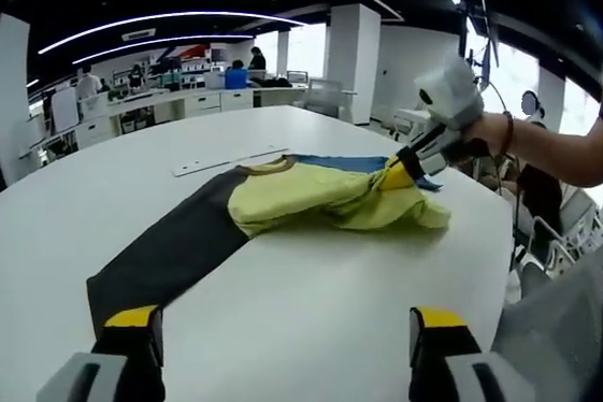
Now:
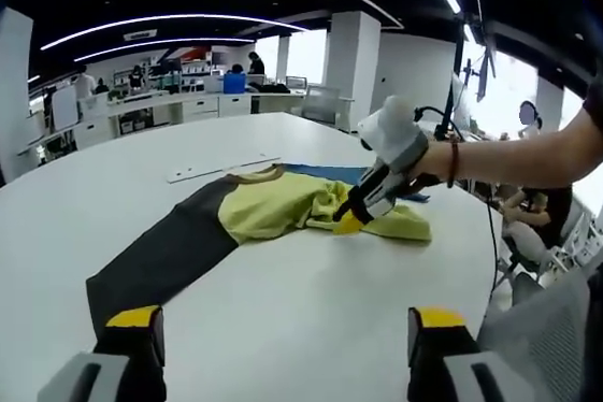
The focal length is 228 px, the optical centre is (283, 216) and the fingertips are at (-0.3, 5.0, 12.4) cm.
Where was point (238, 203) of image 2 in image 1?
[248, 195]
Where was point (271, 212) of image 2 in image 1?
[283, 203]
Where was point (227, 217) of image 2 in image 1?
[237, 210]
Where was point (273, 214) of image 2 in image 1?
[285, 205]
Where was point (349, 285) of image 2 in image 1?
[366, 277]
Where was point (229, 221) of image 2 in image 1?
[239, 214]
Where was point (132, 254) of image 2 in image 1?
[136, 250]
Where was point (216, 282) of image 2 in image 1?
[227, 277]
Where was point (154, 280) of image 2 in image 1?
[159, 276]
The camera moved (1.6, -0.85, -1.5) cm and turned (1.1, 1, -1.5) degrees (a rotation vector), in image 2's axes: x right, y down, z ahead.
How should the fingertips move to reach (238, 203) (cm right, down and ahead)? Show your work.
Match in image 1: (248, 195)
Lens distortion: small
Corrected for the turn = (248, 195) rotated by (-1.1, -1, 1.5) degrees = (244, 198)
Shift in x = 244 − 238 = 6 px, too small to triangulate
Depth by eye ≈ 37.1 cm
Right of the camera ≈ -7.5 cm
Down from the camera ≈ -2.0 cm
From the fingertips = (right, down, depth) − fingertips = (-7.5, -2.0, 37.1) − (-0.3, 5.0, 12.4) = (-7.2, -7.0, 24.7) cm
Between the fingers? no
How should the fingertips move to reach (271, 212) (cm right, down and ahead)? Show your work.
Match in image 1: (283, 203)
Lens distortion: small
Corrected for the turn = (283, 203) rotated by (-1.1, -1, 1.5) degrees = (279, 207)
Shift in x = 279 − 271 = 8 px, too small to triangulate
Depth by eye ≈ 35.5 cm
Right of the camera = (x − centre x) × depth / focal length = (271 − 283) × 35.5 / 228 = -1.9 cm
Down from the camera = (y − centre y) × depth / focal length = (212 − 216) × 35.5 / 228 = -0.6 cm
From the fingertips = (right, down, depth) − fingertips = (-1.9, -0.6, 35.5) − (-0.3, 5.0, 12.4) = (-1.6, -5.6, 23.1) cm
Between the fingers? no
